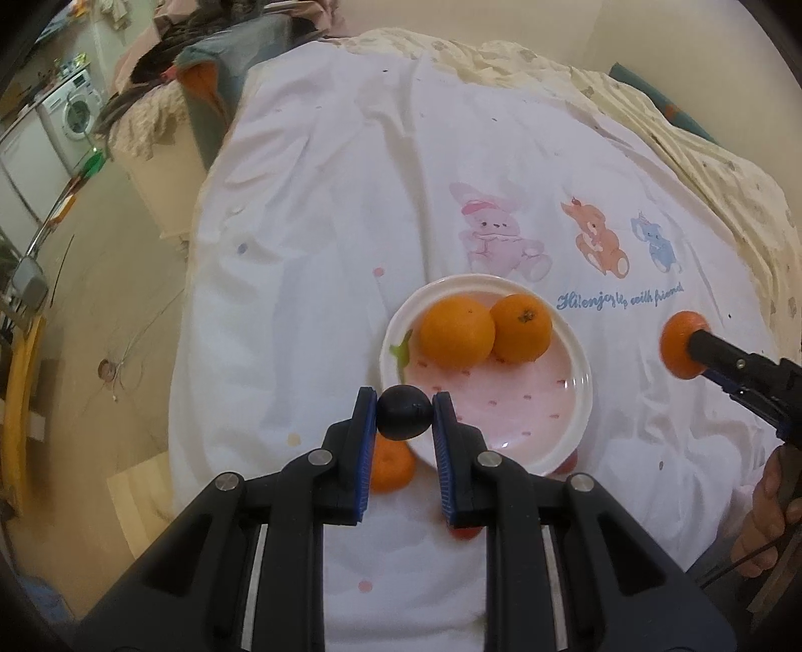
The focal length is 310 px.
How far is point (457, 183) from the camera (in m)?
0.38
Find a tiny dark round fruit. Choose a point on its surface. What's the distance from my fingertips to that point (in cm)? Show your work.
Where the fingertips would meet: pixel (402, 402), depth ≈ 13.1 cm
Tiny dark round fruit: pixel (405, 413), depth ≈ 10.9 cm
Forward = object depth − fingertip depth = 10.9 − 13.1 = -2.2 cm
Right of the fingertips ≈ 0.1 cm
Down from the fingertips ≈ -0.2 cm
Total distance = √(forward² + right² + down²) = √((-2.2)² + 0.1² + (-0.2)²) = 2.2 cm
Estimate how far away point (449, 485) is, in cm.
7.2
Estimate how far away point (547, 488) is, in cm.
6.8
